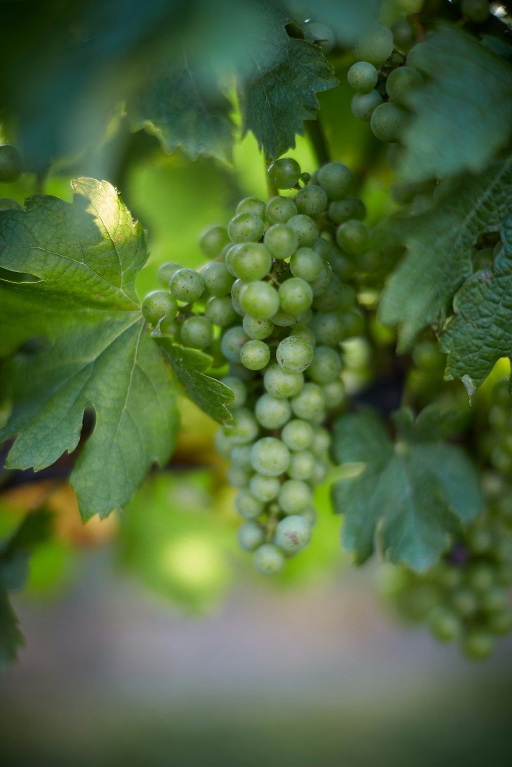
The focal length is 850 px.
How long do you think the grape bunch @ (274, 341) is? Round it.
That's around 15 cm.
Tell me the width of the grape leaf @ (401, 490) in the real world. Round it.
Approximately 7 cm.
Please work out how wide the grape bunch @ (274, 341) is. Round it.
Approximately 8 cm.
